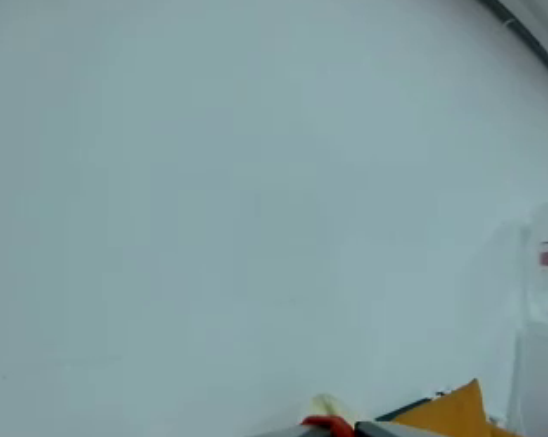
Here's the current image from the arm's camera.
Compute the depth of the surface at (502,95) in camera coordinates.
986mm

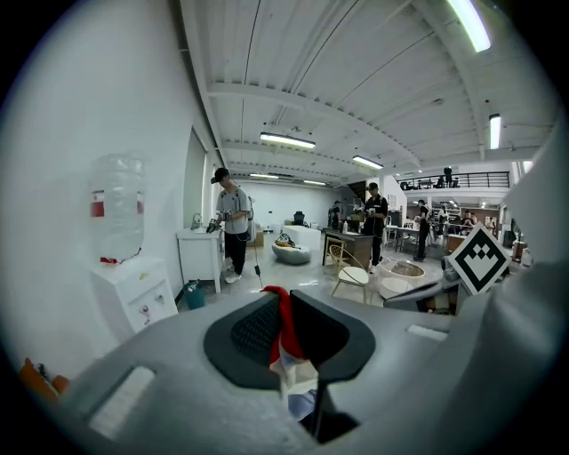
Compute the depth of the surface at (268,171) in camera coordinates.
4912mm

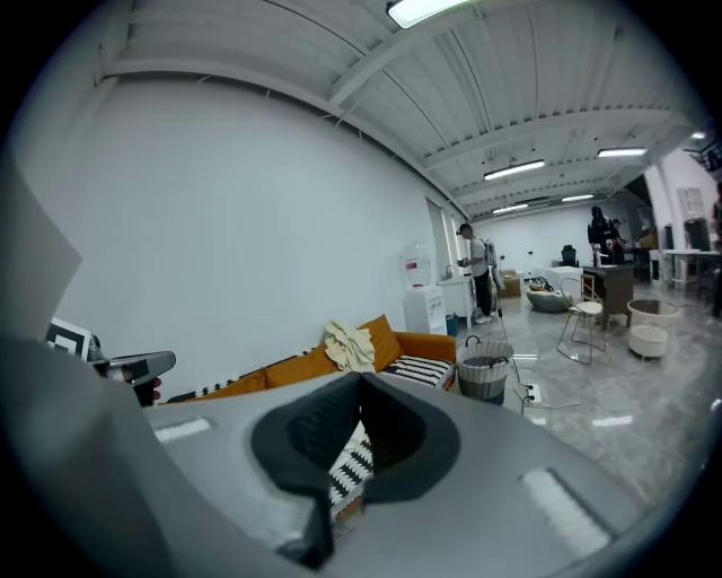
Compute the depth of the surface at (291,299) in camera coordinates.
990mm

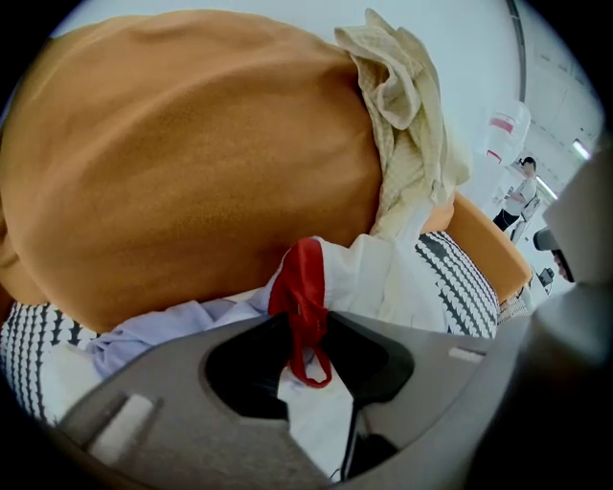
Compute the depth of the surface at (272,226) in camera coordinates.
94mm

